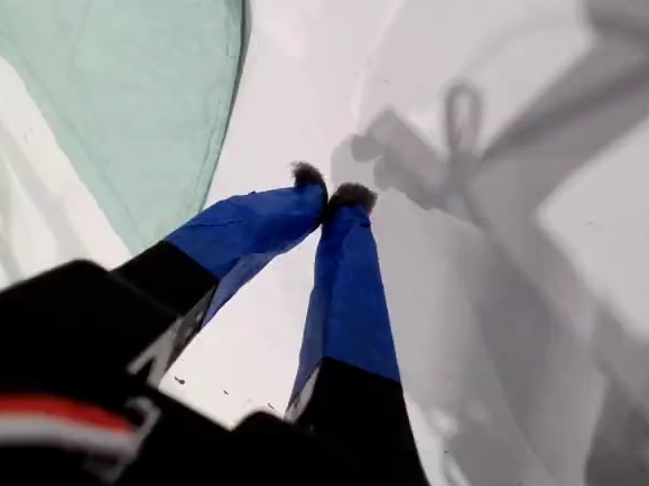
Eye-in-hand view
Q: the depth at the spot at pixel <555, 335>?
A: 164 mm.
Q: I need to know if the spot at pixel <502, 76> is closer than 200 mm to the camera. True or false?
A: True.
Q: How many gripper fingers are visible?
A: There are two gripper fingers visible.
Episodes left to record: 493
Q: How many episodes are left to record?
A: 493 episodes
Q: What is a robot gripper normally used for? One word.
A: Grasping
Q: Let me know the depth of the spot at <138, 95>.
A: 311 mm.
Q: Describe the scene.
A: A black gripper with two blue-covered fingers, each with a dark fuzzy tip, reaches over a white surface. A pale green piece of what looks like fabric lies at the upper left. Grey shadows fall across the right side.
